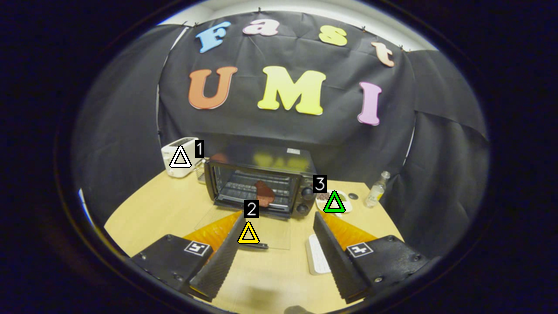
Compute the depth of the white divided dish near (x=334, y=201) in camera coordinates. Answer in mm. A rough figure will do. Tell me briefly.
534 mm, roughly.
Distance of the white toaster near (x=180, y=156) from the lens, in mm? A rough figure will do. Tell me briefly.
It's roughly 517 mm from the lens.
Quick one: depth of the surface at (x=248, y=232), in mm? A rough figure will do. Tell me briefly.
About 365 mm from the camera.
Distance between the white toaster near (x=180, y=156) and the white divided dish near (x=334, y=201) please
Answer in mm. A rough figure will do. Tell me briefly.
718 mm
